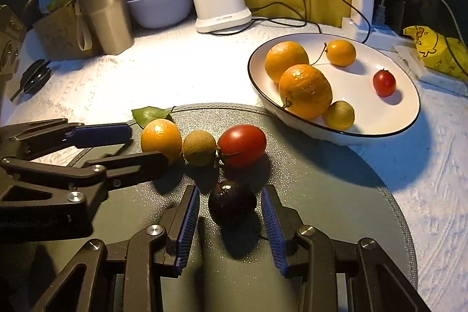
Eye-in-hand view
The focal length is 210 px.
[request] From the camera's view, would pushing the biggest orange at (305, 90) on its left side make it slide toward the dark fruit at (231, 201)?
[reply] No
[request] If a divider is placed between the biggest orange at (305, 90) and the dark fruit at (231, 201), on which side of it in the image does the biggest orange at (305, 90) end up, right or left?
[reply] Right
[request] Which of the tomato at (242, 144) or the biggest orange at (305, 90) has the larger y coordinate if y increases downward in the image?
[reply] The tomato
